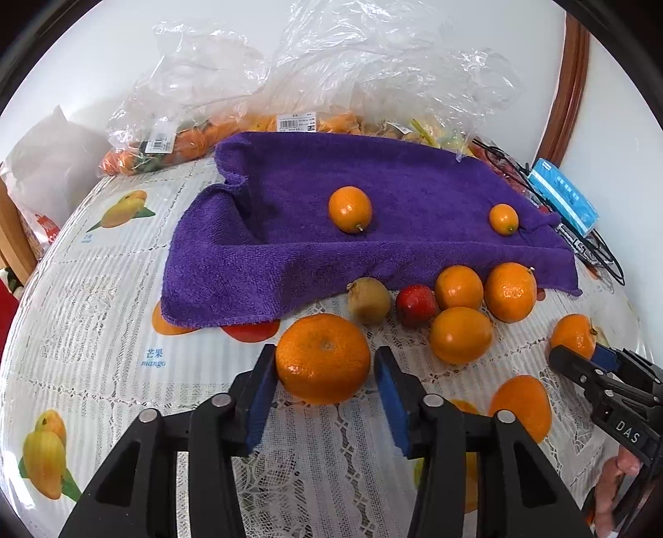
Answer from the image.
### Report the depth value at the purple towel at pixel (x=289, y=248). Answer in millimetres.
119 millimetres

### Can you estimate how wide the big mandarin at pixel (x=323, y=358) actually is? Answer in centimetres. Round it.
4 centimetres

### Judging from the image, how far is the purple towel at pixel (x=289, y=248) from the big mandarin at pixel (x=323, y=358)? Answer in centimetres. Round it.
5 centimetres

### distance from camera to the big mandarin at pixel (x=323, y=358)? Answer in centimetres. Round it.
10 centimetres

